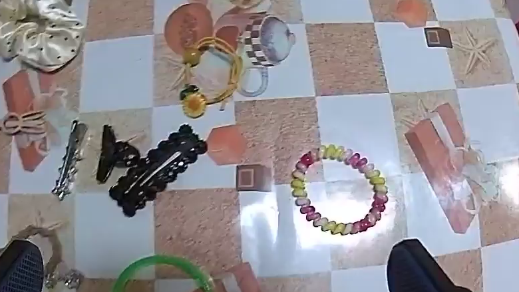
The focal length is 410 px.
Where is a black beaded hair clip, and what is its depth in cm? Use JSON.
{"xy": [149, 177], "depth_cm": 30.2}
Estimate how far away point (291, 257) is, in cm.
28.3
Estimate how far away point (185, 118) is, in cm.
32.0
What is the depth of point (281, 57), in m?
0.328
